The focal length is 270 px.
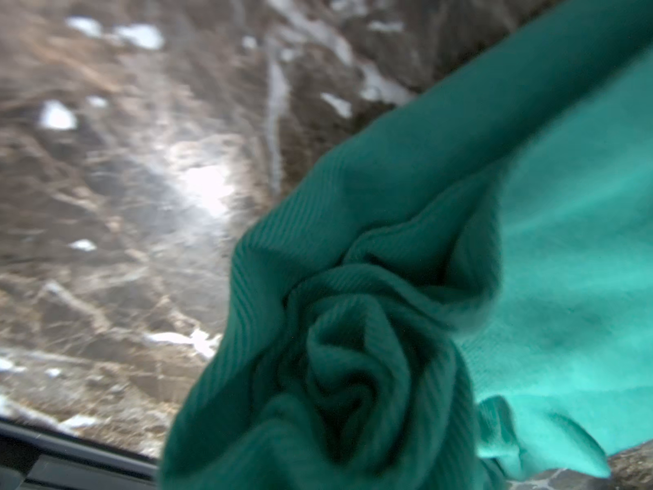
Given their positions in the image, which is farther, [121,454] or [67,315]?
[121,454]

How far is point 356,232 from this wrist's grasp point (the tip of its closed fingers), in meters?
0.054

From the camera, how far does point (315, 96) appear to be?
0.244 feet

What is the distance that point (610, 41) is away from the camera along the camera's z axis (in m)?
0.063

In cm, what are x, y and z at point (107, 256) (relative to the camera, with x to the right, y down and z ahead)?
(-7.1, 0.3, 9.4)

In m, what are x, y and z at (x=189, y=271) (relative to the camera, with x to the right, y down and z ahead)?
(-0.047, 0.009, 0.099)

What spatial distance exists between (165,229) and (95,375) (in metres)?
0.076

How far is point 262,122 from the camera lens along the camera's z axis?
0.252ft

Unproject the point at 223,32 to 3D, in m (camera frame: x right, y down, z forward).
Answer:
(-0.025, -0.048, 0.066)

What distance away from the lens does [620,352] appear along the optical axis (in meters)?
0.115

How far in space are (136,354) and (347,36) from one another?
0.429 feet

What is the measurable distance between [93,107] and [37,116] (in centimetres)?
1.4

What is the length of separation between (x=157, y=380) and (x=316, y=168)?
0.115 metres

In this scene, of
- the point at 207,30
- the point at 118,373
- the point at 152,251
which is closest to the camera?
the point at 207,30

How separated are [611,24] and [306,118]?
3.11 inches

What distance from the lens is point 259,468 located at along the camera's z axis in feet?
0.182

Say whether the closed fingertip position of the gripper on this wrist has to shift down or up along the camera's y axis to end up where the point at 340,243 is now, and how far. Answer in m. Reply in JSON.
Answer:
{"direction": "up", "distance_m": 0.049}

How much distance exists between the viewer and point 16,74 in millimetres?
69

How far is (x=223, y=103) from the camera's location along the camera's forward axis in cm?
7.4

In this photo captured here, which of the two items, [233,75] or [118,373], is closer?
[233,75]

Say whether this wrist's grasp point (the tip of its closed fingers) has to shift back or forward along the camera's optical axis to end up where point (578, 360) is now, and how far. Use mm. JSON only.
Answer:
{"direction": "forward", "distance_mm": 20}

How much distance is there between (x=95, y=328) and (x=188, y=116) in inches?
3.36

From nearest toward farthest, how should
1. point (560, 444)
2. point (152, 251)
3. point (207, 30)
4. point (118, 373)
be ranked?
point (207, 30) → point (152, 251) → point (118, 373) → point (560, 444)

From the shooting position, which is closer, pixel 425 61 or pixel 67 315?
pixel 425 61

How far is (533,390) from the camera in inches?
4.86

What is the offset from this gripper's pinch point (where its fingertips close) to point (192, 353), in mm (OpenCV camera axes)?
(-61, -7, 22)

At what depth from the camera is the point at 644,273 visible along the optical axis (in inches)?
3.62
